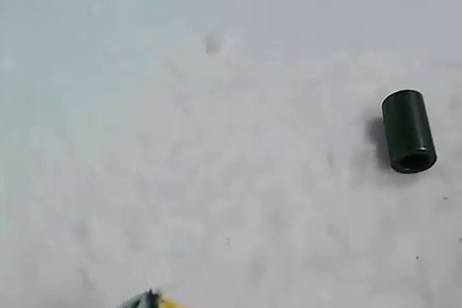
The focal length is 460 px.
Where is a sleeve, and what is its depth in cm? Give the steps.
Location: (410, 132)
Edges: (398, 91), (416, 172)
Size in pixels = √((416 − 398)² + (172 − 91)²) = 83 px
Physical size ≈ 3.8 cm
Distance = focal length × physical size ÷ size in pixels = 460 × 3.8 ÷ 83 = 21.1 cm
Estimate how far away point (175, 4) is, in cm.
28.7
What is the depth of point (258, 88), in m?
0.24
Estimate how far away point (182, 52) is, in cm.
26.4
